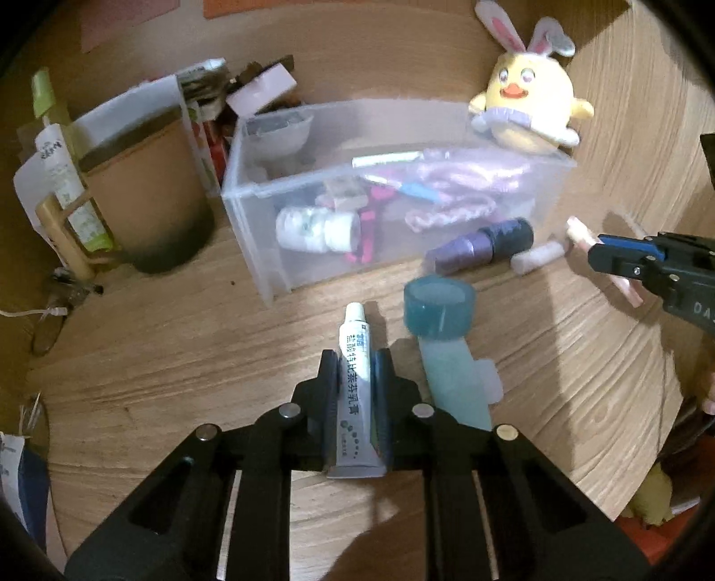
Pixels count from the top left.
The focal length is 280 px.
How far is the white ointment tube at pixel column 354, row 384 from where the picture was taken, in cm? 10.4 cm
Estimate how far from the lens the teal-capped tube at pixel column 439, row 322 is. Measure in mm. 123 mm
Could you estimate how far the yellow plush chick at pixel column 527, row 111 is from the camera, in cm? 26.1 cm
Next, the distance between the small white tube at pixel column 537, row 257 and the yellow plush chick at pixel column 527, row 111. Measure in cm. 25.8 cm
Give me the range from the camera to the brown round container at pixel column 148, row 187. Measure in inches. 5.1 in
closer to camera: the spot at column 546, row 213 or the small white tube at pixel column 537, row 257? the small white tube at pixel column 537, row 257
